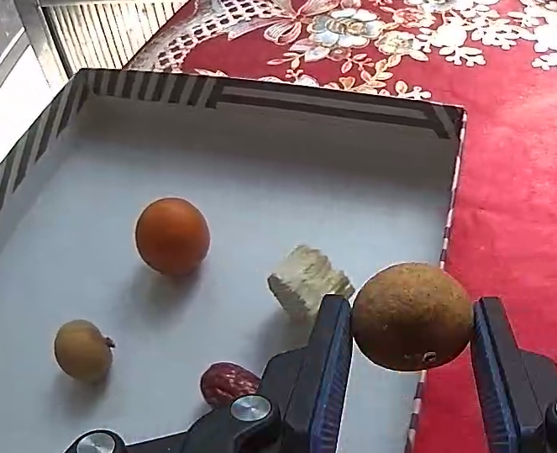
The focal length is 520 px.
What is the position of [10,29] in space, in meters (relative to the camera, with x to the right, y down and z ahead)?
(-1.227, -0.802, 1.947)

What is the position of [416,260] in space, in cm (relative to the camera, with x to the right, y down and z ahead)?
(5.8, 1.5, 21.5)

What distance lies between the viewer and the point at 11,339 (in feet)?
0.729

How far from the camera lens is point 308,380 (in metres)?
0.092

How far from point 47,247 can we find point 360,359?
168mm

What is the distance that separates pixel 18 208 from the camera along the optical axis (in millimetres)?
265

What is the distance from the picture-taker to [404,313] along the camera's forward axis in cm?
10.9

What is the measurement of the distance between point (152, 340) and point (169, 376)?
0.019 metres

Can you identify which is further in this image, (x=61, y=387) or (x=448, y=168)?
(x=448, y=168)

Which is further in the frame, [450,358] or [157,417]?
[157,417]

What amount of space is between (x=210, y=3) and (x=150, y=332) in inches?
10.92

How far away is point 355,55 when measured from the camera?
1.042 feet

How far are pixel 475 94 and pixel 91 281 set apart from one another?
9.15 inches

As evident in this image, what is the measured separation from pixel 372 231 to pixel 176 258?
0.087 metres

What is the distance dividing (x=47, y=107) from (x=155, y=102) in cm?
6.5

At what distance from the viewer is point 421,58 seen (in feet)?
1.008

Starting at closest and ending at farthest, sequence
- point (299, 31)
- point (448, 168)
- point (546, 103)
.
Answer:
point (448, 168) < point (546, 103) < point (299, 31)

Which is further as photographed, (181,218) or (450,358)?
(181,218)

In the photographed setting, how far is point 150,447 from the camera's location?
8.3 centimetres

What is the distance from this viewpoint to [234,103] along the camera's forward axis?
26.8cm

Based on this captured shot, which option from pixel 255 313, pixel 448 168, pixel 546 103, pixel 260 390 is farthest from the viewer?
pixel 546 103

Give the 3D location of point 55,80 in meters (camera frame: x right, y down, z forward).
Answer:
(-0.591, -0.352, 1.211)

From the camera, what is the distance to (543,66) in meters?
0.287
